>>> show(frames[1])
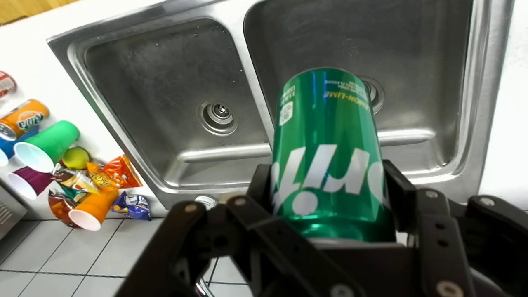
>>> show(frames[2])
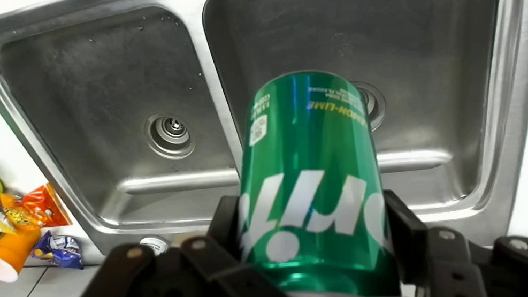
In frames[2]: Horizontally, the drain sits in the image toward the right.
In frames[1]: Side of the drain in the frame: right.
